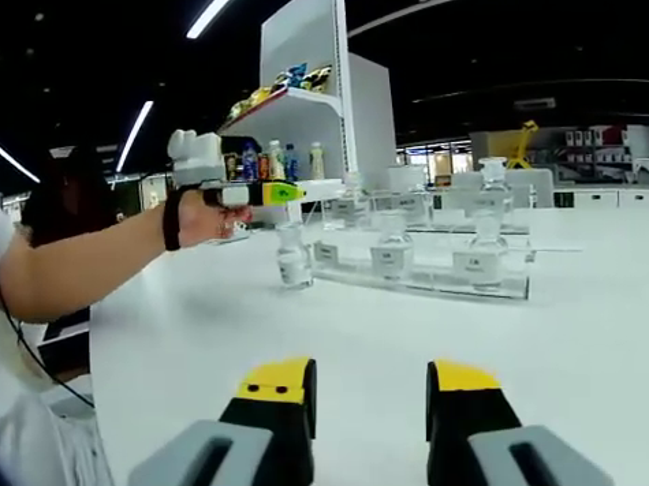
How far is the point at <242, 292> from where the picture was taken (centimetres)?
Roughly 40.6 centimetres.

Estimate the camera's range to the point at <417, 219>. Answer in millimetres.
Roughly 370 millimetres.

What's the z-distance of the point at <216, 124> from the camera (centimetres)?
Roughly 506.7 centimetres.

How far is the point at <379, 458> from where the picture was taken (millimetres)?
Roughly 116 millimetres.

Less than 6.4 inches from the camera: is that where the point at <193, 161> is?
No.

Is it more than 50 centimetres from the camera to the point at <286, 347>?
No.

